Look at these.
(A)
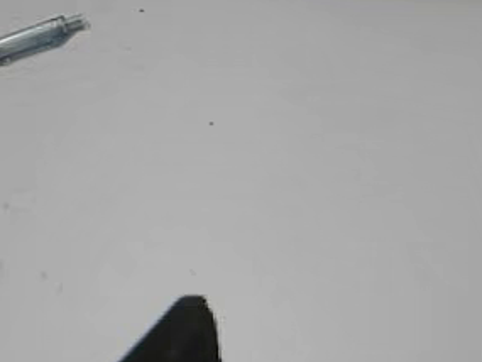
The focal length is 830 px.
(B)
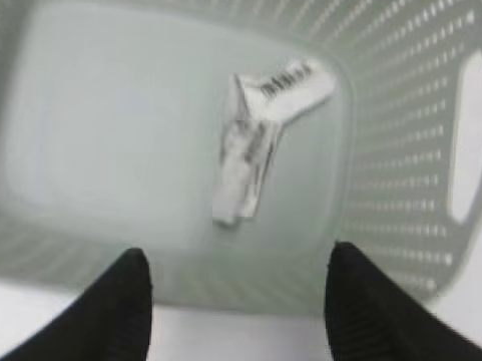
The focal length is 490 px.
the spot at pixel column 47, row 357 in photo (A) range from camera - 38.4 cm
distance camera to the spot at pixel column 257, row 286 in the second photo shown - 23.1 cm
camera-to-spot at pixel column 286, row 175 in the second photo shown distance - 24.9 cm
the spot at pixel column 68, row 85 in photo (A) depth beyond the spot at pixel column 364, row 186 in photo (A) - 6.8 cm
